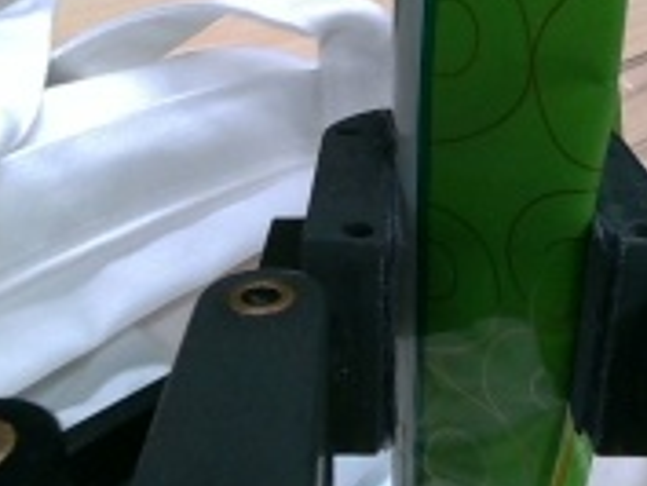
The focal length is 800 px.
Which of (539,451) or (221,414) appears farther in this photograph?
(539,451)

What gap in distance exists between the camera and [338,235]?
0.275 feet

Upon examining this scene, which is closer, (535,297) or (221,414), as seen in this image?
(221,414)

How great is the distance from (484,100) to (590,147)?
1.2 centimetres

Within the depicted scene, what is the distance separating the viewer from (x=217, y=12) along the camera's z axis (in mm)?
216

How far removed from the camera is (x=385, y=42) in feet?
0.728

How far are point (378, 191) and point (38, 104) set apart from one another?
159 mm

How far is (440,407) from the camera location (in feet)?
0.308

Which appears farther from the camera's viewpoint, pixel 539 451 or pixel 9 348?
pixel 9 348

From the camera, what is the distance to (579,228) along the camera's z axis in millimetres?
82

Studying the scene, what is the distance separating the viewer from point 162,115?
22.4cm

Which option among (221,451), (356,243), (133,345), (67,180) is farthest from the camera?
(133,345)

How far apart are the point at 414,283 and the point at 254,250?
0.517ft

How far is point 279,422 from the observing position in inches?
2.44

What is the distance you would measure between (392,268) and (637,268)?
2.6cm

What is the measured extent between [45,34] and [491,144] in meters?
0.202

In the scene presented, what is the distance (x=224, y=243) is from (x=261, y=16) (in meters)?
0.068

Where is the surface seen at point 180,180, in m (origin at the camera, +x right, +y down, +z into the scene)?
(-0.040, -0.018, 0.231)

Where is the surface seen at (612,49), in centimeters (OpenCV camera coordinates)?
(2.8, -1.9, 7.4)

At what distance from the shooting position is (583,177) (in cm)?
8.0

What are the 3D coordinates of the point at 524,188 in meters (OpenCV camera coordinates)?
(0.021, -0.006, 0.081)

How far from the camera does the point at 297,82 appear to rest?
0.772 ft

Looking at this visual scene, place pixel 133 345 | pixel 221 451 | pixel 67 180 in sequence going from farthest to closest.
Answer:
pixel 133 345
pixel 67 180
pixel 221 451
